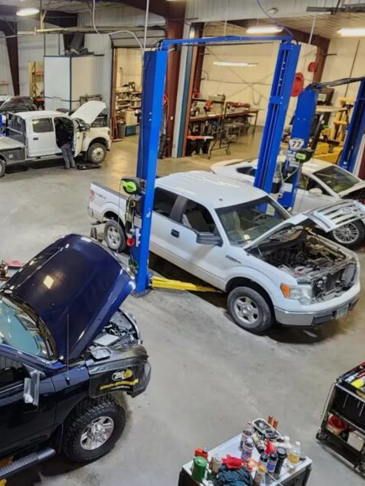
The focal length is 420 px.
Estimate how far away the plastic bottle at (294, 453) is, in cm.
326.8
